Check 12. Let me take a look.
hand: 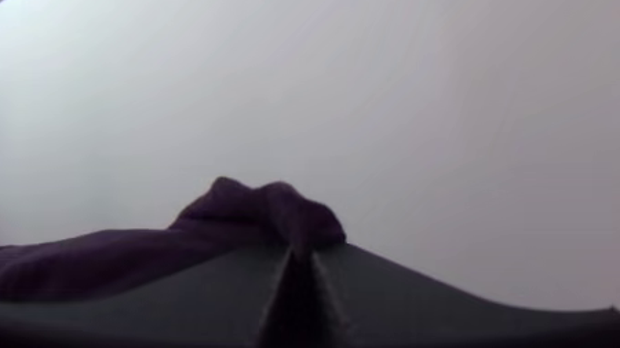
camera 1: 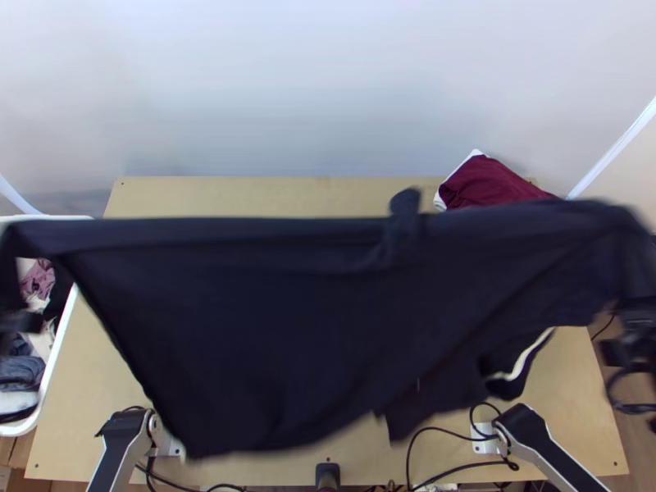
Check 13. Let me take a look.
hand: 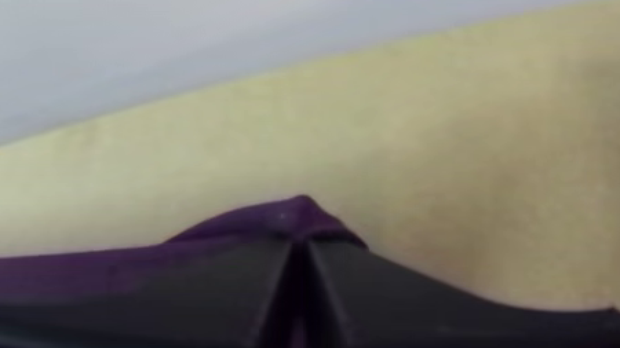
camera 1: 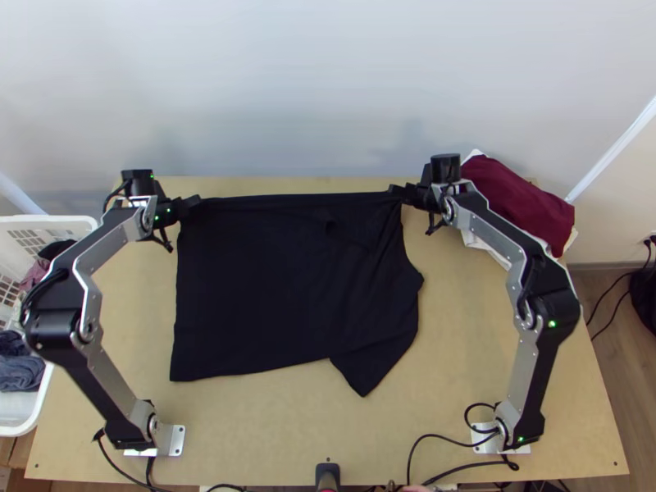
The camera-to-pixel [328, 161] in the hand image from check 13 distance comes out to 0.206 meters.
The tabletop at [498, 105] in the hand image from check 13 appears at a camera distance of 0.185 meters.
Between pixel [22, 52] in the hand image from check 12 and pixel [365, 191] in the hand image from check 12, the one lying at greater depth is pixel [22, 52] in the hand image from check 12.
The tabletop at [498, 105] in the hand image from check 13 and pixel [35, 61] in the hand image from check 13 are 0.369 meters apart.
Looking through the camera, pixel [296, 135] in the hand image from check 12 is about 0.760 meters away.
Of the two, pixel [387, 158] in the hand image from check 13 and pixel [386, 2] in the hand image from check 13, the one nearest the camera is pixel [387, 158] in the hand image from check 13.
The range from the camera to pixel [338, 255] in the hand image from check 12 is 0.081 meters.
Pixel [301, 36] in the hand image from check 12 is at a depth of 0.749 meters.
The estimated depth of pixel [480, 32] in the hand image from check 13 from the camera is 0.201 meters.
